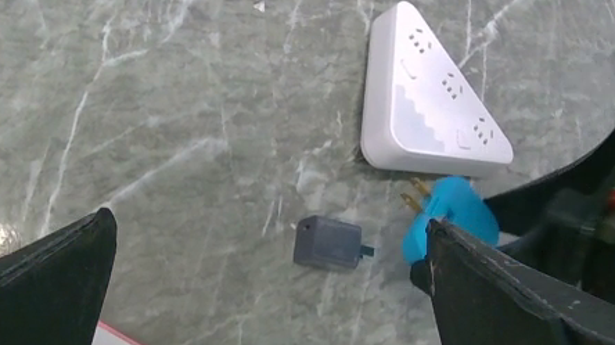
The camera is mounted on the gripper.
If the plug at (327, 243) and the white triangular socket block at (428, 125) swapped places, which one would move rightward in the picture, the plug or the white triangular socket block at (428, 125)? The plug.
If this photo were flipped horizontally, would the white triangular socket block at (428, 125) appear on the left or right side of the gripper? Left.
Measuring distance in pixels from the image's bottom edge, which of the white triangular socket block at (428, 125) or the plug is farther? The white triangular socket block.
